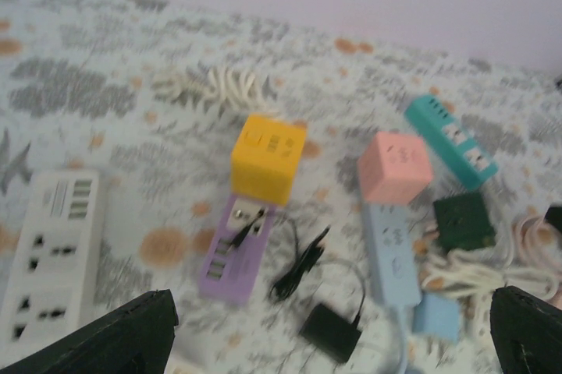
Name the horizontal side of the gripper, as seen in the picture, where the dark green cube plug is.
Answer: right
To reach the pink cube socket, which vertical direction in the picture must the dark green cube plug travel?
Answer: up
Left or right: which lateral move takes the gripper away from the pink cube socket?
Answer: left
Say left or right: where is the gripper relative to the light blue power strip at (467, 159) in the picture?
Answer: left
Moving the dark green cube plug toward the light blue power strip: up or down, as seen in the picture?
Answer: up
